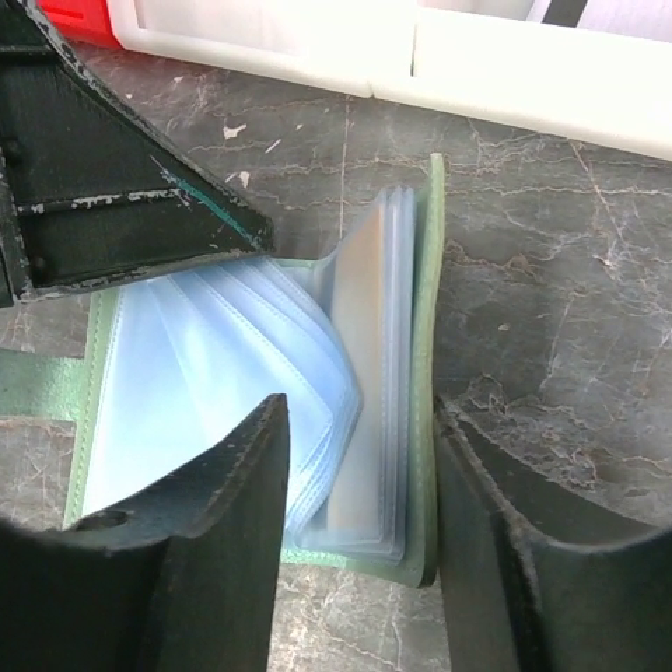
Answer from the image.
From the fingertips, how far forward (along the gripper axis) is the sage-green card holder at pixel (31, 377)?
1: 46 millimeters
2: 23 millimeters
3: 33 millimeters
1
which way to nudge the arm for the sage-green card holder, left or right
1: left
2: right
1
